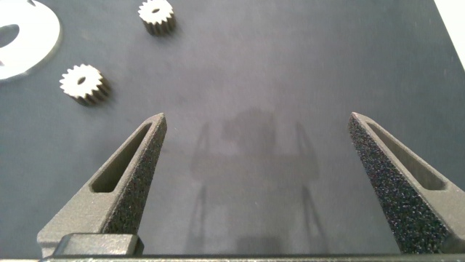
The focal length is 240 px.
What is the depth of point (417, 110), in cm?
27.6
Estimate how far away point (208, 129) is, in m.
0.268
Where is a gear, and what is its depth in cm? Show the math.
Location: (83, 82)
Endpoints: (73, 97), (99, 71)
Size in the image = sqrt((99 - 73)^2 + (97 - 71)^2) = 37 px
True size ≈ 4.1 cm
Distance = focal length * true size / size in the image = 240 * 4.1 / 37 = 26.6 cm
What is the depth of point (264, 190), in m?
0.243
